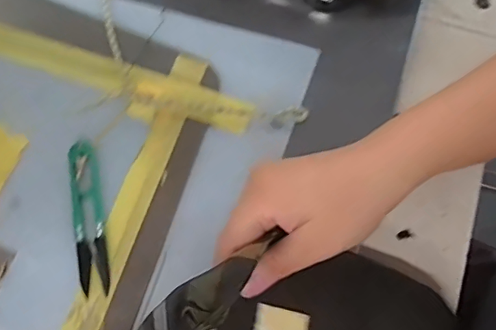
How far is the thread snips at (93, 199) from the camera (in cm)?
34.1
